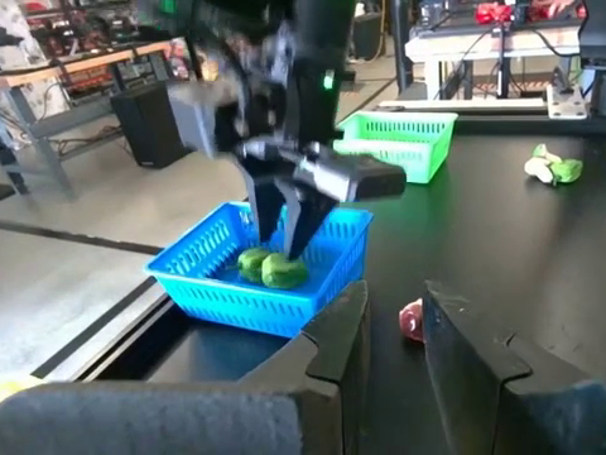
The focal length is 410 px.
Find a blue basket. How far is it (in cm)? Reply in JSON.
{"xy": [192, 267], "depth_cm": 34.9}
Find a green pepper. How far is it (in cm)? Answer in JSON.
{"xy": [285, 273], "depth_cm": 34.5}
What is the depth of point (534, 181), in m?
0.474
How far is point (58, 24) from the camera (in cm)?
333.1
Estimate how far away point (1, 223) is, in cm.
274.4
